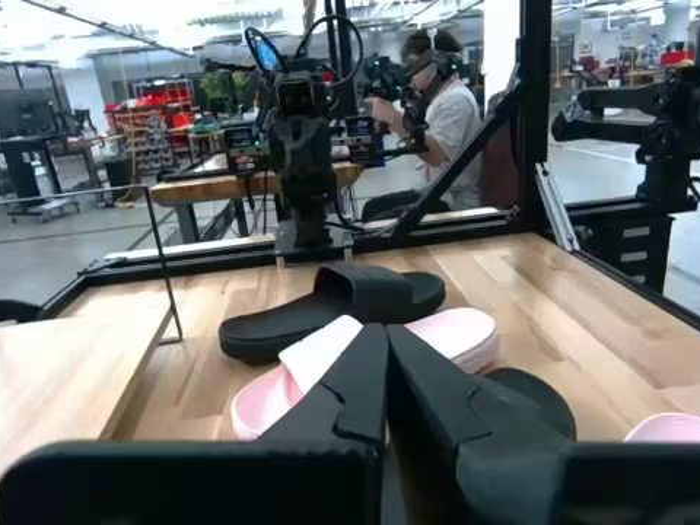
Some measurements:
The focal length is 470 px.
Pixel (665,165) sits 0.79 m from the camera.
Looking through the camera, pixel (495,379) is about 0.34 m away.
As the crow flies, pixel (665,165) to pixel (495,379) is 0.67 m.
Pixel (204,220) lies at a distance from pixel (140,333) of about 2.03 m.
